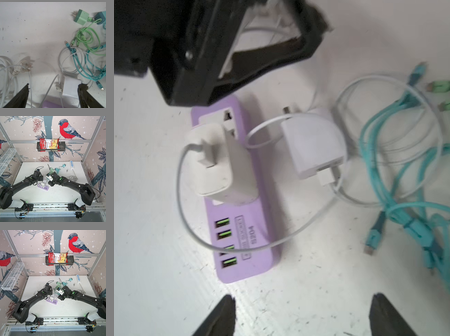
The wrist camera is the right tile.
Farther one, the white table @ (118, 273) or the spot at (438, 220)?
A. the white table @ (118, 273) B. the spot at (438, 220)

A.

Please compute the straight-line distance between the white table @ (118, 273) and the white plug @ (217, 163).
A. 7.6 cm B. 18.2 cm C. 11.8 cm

B.

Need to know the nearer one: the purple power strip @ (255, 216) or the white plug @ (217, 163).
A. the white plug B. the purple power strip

A.

